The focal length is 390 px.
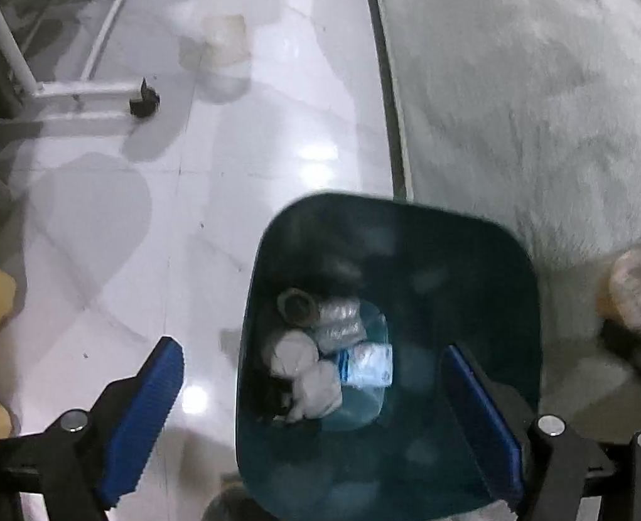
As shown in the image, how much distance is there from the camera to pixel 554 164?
9.83 inches

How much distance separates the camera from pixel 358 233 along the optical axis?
1.038 ft

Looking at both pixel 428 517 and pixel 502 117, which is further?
pixel 502 117

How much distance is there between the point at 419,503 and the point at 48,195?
611mm

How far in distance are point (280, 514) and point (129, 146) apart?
1.762ft

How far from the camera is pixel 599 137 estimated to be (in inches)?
8.38

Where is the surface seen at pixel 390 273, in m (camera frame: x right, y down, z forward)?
(0.081, 0.016, 0.440)

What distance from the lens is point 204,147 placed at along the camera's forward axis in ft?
1.808

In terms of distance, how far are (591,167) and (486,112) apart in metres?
0.141

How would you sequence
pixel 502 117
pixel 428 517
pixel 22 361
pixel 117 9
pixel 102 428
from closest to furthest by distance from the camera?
pixel 102 428
pixel 428 517
pixel 502 117
pixel 22 361
pixel 117 9

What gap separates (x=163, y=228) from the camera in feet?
1.664

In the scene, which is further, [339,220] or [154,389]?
[339,220]

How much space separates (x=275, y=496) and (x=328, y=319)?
0.957 feet

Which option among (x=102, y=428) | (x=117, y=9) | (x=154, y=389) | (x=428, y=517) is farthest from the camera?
(x=117, y=9)

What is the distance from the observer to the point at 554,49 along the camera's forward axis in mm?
246

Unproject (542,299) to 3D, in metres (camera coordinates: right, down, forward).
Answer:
(0.173, 0.032, 0.266)

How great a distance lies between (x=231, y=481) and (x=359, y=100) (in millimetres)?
634

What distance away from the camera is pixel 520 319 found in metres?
0.288

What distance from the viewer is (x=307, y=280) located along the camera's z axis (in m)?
0.486

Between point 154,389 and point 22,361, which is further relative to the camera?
point 22,361

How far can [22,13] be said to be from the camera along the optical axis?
47.6 cm

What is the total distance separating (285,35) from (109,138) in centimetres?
37.9

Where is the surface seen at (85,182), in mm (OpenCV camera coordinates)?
(-353, -114, 495)
